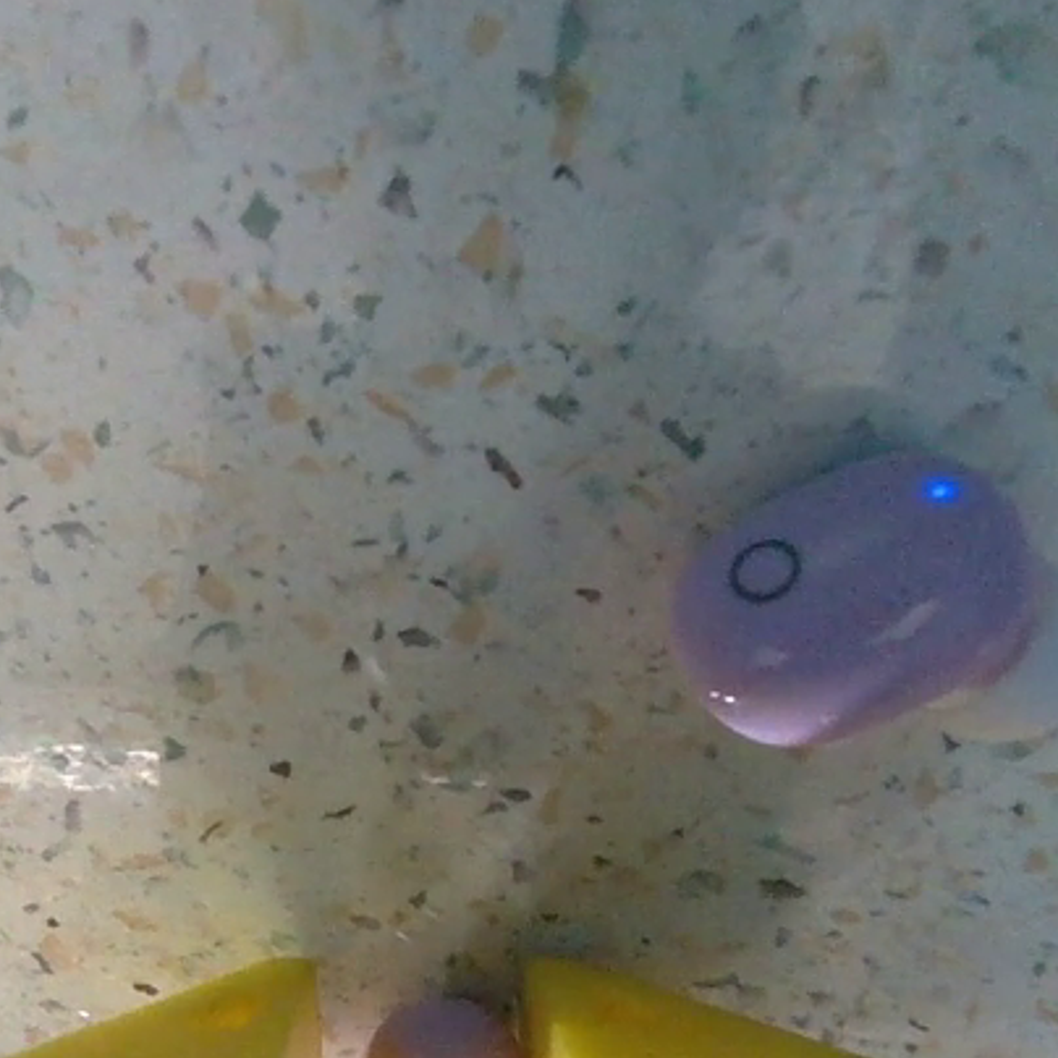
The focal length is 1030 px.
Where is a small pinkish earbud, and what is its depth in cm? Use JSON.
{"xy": [878, 593], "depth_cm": 5.9}
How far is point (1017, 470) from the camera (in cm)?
6.7
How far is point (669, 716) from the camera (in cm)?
7.7
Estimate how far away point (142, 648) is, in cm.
7.9
